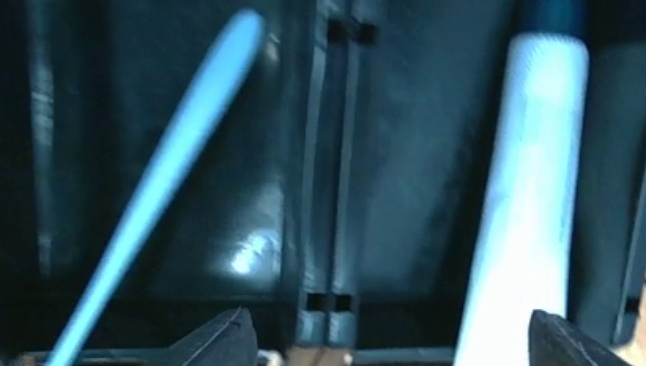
Depth estimate for point [389, 166], please. Answer: 29.9 centimeters
Depth estimate for point [459, 287], please. Answer: 31.5 centimeters
Depth estimate for point [300, 185], please. Answer: 23.4 centimeters
Depth estimate for point [227, 365], please. Answer: 12.2 centimeters
